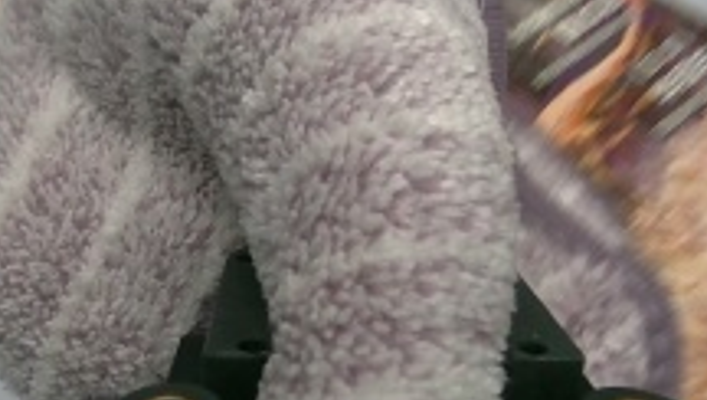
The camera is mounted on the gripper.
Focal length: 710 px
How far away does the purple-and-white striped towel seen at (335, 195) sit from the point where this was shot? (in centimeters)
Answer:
6.4 cm from the camera.
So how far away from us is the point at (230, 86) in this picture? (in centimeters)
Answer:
I'd say 7.3 cm.
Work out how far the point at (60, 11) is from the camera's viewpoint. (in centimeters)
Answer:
About 8.8 cm.
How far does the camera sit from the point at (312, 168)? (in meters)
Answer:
It's about 0.066 m away.
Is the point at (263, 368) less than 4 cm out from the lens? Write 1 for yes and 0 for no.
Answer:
0
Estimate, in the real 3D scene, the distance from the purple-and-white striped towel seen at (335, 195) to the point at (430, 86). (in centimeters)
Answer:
Estimated: 1.3 cm.
